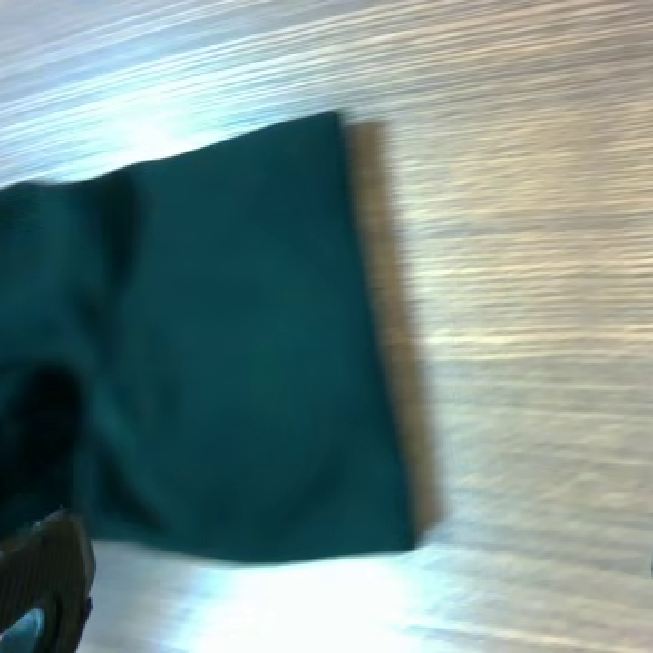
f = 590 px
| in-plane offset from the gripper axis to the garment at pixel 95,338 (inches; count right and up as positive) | (-6.0, -2.4) |
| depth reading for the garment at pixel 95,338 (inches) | 12.0 |
